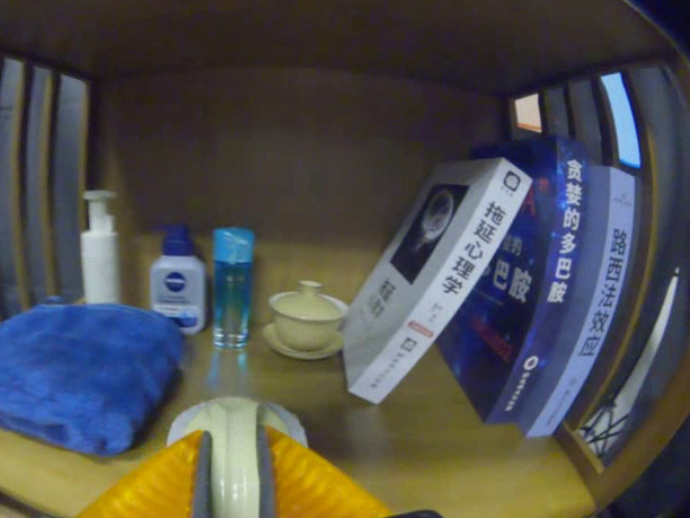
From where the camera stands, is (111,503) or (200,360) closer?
(111,503)

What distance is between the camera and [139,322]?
27.6cm

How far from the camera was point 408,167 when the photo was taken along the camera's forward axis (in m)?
0.437

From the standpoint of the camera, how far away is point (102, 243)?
34.7cm

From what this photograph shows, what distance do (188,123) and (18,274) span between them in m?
0.287

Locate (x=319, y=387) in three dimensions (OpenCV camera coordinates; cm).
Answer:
(-1.8, 13.4, 32.0)

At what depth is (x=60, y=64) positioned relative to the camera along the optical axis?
27.4 cm

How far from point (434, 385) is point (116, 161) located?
48.5cm

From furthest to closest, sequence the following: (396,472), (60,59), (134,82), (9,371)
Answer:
(134,82)
(60,59)
(396,472)
(9,371)

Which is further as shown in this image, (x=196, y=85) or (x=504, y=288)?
(x=196, y=85)

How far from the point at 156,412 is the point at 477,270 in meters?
0.284

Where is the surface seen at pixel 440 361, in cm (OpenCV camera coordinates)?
(11.5, 12.8, 40.0)

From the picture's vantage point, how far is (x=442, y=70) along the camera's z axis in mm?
359

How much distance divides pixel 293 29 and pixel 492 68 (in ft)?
0.678

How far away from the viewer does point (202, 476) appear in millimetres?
85

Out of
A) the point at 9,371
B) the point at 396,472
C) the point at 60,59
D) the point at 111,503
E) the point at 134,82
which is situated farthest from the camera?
the point at 134,82

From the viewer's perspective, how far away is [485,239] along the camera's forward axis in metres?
0.277

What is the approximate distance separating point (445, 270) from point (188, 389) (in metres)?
0.243

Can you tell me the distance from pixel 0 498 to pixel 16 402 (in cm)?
19.8

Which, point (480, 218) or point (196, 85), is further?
point (196, 85)

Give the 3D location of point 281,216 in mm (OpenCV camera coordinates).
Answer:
(-75, -60, 438)

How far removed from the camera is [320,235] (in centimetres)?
44.7

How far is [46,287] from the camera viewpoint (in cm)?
31.4
